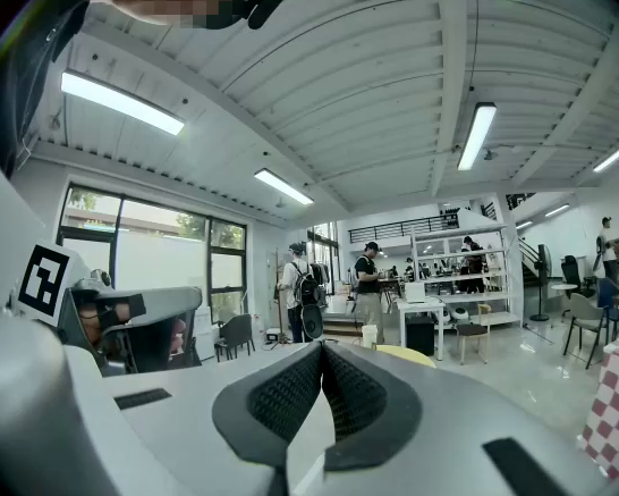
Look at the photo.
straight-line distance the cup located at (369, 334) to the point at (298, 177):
2.57 m.
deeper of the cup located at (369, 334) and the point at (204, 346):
The point at (204, 346).
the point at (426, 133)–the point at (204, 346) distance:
4.42 m.
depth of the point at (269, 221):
4.20 m.
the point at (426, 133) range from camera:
1.68 m.
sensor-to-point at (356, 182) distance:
2.98 m.
